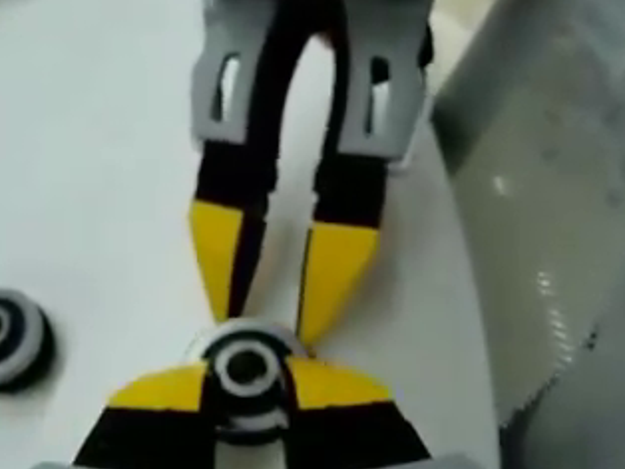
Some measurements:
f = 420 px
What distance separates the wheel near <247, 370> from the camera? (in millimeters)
The depth is 134 mm.
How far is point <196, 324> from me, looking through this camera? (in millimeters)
156 mm or so.
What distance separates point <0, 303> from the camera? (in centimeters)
Looks like 12.9 cm.
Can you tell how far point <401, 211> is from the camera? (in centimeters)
About 20.8 cm.
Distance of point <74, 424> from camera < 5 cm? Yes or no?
no
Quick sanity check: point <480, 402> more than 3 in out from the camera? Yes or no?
yes
